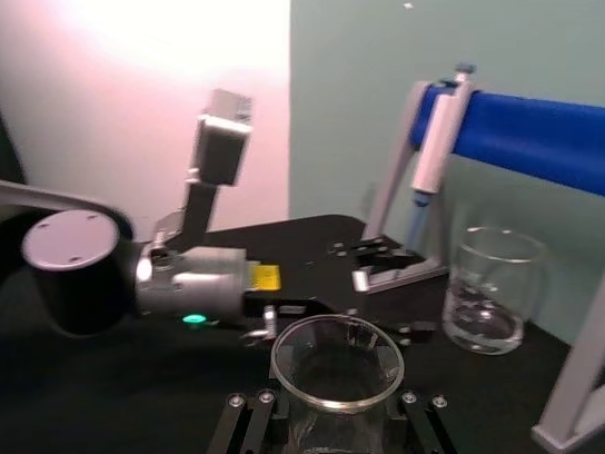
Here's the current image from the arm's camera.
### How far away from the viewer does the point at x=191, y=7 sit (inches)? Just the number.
34.9

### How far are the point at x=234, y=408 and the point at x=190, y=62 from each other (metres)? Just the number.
0.908

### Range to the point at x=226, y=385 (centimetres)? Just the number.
41.9

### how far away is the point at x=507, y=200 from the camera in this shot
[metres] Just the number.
0.549

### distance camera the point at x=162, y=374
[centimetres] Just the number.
43.1

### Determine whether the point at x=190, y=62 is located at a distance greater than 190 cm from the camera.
No

